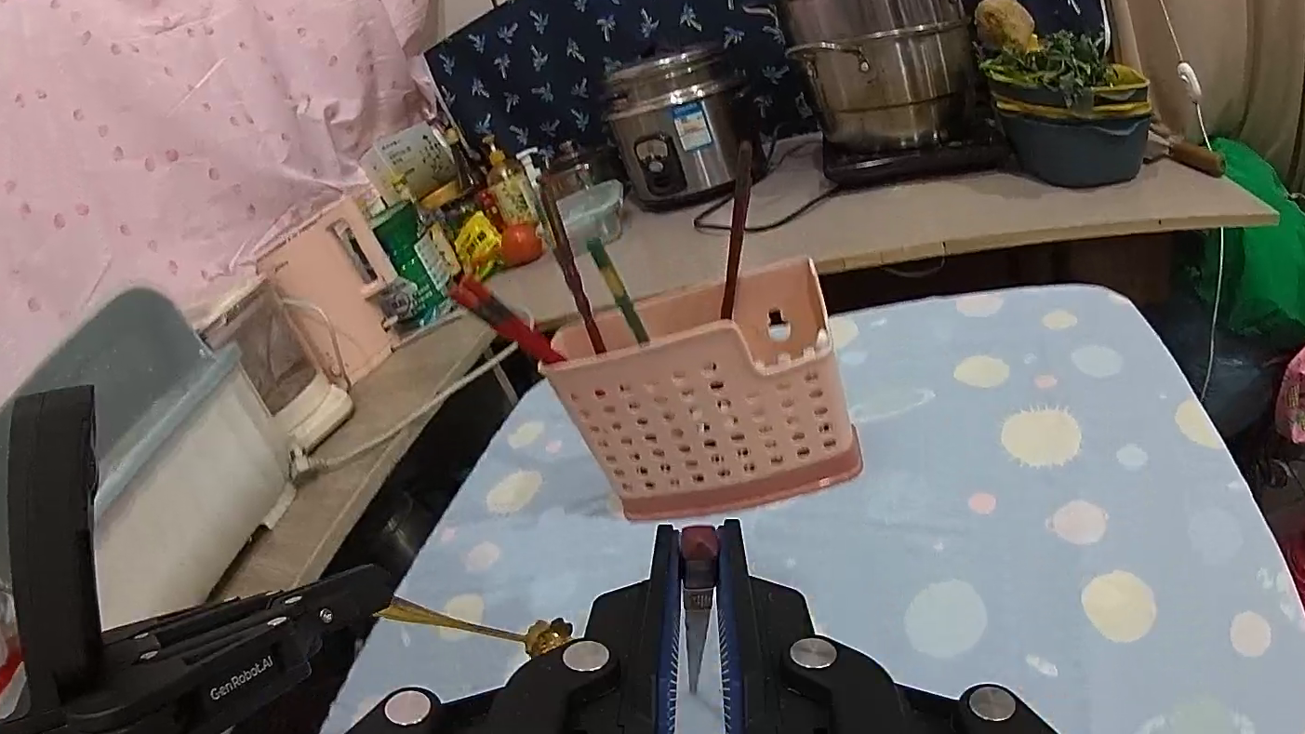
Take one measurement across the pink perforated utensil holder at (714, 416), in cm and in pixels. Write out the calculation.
True size ≈ 17.9 cm
Edge pixels: (582, 435), (838, 365)
Apparent size = sqrt((838 - 582)^2 + (435 - 365)^2) = 265 px
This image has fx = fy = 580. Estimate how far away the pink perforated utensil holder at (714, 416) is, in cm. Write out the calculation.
Distance from the camera = focal length * true size / apparent size = 580 * 17.9 / 265 = 39.2 cm
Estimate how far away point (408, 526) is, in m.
0.684
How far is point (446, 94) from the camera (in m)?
1.146
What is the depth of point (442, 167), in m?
1.155
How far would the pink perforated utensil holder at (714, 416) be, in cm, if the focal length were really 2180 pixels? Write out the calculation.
Distance from the camera = focal length * true size / apparent size = 2180 * 17.9 / 265 = 147.3 cm
